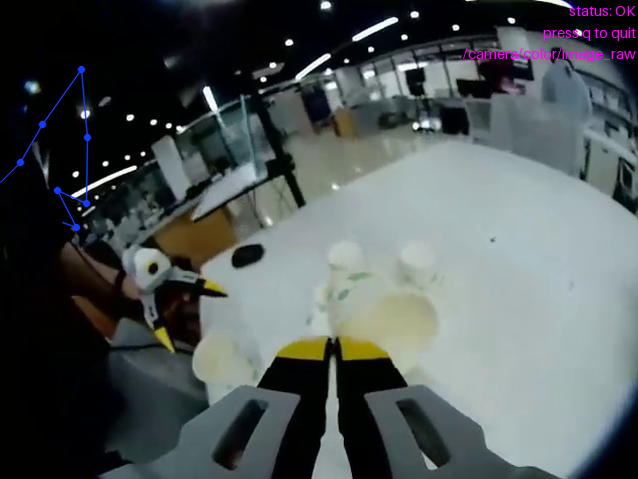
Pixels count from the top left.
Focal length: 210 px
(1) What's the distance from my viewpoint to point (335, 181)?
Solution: 3.01 m.
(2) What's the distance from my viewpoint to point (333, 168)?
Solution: 3.47 m.
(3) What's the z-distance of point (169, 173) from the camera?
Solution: 4.63 m.
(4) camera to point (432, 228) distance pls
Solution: 0.41 m.
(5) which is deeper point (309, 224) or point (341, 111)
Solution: Point (341, 111).
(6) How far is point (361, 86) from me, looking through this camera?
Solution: 4.37 m.
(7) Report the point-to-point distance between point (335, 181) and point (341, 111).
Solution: 2.64 m.
